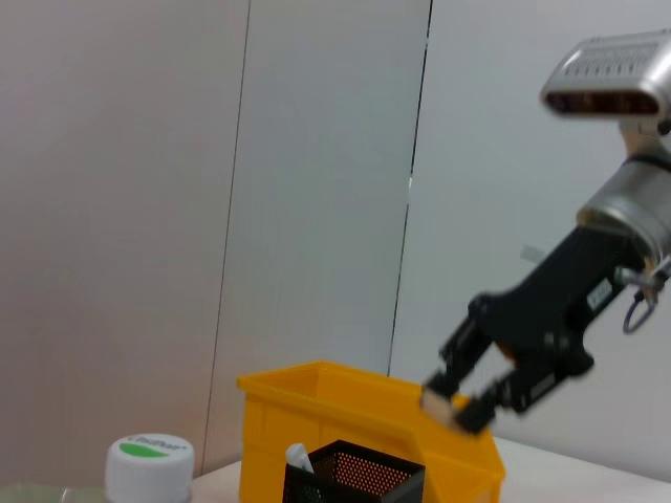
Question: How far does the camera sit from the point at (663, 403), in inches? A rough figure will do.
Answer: 32 inches.

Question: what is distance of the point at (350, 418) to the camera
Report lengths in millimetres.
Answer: 523 millimetres.

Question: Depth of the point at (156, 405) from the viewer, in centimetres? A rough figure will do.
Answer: 61 centimetres.

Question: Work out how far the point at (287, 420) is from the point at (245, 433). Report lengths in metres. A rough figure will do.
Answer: 0.05 metres.

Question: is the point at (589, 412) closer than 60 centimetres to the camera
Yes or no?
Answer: No.

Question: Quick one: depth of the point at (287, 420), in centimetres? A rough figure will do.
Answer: 56 centimetres.

